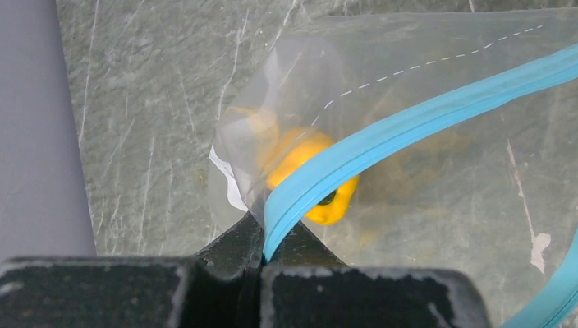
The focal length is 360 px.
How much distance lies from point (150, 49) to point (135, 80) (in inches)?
1.71

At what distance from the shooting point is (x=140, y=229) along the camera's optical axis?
1.481 feet

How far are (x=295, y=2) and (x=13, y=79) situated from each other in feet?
1.23

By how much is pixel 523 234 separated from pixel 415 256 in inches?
3.58

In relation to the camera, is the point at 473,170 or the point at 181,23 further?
the point at 181,23

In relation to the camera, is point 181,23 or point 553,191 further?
point 181,23

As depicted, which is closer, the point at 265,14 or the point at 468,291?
the point at 468,291

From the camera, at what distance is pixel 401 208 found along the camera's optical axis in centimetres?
33.5

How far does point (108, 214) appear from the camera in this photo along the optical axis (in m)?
0.47

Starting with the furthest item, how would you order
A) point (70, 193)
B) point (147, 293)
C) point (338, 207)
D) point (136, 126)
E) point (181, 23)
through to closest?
point (70, 193) > point (136, 126) > point (181, 23) > point (338, 207) > point (147, 293)

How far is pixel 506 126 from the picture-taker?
0.990ft

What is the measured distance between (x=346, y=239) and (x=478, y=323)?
33.2cm

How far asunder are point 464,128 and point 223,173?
0.25m

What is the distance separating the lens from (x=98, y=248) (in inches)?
18.82

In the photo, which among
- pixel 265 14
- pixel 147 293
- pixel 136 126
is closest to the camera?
pixel 147 293

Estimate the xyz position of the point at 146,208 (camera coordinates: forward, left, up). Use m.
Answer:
(0.447, 0.179, -0.056)

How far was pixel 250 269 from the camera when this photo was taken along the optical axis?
2.85 inches

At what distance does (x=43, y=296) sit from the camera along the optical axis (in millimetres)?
32

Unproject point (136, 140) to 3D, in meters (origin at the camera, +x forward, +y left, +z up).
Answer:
(0.451, 0.194, 0.031)

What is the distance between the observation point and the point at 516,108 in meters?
0.30

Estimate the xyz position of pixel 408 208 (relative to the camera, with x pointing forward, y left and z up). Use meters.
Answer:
(0.333, -0.112, -0.041)

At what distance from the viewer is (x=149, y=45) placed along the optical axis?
17.38 inches

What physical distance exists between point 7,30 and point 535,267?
25.81 inches
